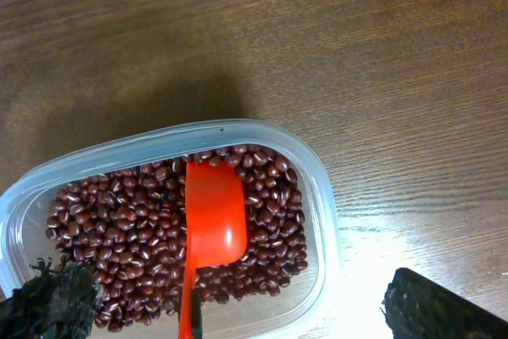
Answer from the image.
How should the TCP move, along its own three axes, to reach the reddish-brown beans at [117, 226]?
Left by 6.9 cm, down by 2.5 cm, forward by 6.3 cm
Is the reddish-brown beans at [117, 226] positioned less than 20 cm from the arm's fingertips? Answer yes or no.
Yes
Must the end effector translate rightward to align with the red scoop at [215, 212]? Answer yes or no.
No
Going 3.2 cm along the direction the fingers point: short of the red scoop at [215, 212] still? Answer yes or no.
Yes
